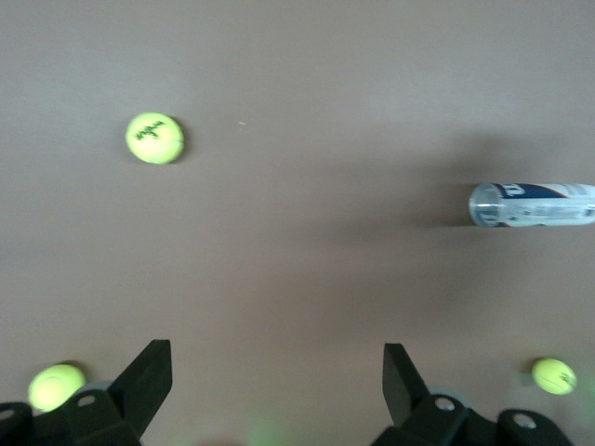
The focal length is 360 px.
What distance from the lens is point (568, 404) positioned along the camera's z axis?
0.812m

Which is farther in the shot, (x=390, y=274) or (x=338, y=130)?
(x=390, y=274)

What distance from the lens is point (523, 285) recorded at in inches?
27.85

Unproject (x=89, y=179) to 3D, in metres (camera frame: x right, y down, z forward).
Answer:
(-0.307, -0.069, 0.521)

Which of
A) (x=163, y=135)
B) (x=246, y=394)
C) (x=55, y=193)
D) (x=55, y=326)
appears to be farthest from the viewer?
(x=246, y=394)

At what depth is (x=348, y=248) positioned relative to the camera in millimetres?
620

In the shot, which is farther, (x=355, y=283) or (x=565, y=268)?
(x=565, y=268)

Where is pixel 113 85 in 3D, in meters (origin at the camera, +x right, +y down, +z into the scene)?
(-0.259, -0.196, 0.497)

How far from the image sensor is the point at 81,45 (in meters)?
0.478

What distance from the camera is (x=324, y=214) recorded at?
0.597 metres

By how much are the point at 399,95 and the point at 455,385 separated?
584 millimetres

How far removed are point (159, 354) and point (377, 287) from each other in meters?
0.548

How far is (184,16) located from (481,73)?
465 millimetres

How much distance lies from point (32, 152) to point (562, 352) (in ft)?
3.446

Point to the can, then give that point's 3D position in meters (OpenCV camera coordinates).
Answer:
(535, 205), at (0.347, -0.031, 0.529)

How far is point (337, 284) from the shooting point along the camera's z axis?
0.633 m

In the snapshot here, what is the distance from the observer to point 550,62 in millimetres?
601

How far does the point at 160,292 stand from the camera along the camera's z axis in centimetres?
58.1
